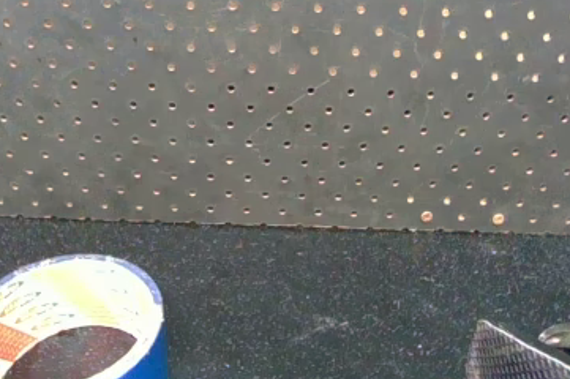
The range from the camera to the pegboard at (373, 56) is 0.323 metres.
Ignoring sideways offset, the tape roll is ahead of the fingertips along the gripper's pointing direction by 0.142 metres.
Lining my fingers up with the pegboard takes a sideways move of 0.086 metres right.
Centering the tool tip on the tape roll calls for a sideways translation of 0.089 metres left.
